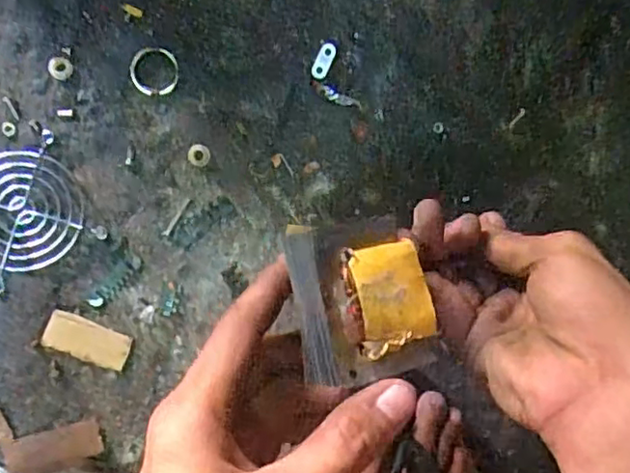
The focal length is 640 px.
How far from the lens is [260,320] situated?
0.879 ft

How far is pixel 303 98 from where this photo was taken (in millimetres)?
437

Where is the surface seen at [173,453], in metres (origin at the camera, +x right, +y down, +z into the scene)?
(-0.050, 0.076, 0.225)

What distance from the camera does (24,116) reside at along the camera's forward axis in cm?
40.9

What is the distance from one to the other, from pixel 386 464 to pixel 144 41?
1.037 feet

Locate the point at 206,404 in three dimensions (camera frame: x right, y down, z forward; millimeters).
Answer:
(-40, 62, 236)

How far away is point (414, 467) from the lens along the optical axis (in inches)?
16.13

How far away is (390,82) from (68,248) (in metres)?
0.243

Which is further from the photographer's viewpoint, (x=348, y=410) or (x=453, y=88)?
(x=453, y=88)

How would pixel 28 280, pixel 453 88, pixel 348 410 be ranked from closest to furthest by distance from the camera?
pixel 348 410 → pixel 28 280 → pixel 453 88

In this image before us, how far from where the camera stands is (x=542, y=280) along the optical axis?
0.275 meters

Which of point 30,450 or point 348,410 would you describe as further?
point 30,450

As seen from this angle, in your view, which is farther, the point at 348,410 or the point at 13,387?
the point at 13,387

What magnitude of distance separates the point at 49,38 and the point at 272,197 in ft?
0.579

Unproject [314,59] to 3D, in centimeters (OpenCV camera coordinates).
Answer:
(-0.1, -12.0, 43.5)

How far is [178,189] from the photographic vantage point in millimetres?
425

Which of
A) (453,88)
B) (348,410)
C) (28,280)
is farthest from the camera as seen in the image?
(453,88)

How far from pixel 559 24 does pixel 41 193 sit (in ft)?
1.237

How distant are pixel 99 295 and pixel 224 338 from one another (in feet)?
0.597

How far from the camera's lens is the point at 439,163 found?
0.450m

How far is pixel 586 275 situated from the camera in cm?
26.6

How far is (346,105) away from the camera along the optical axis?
0.436 m

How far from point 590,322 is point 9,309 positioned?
33.6cm
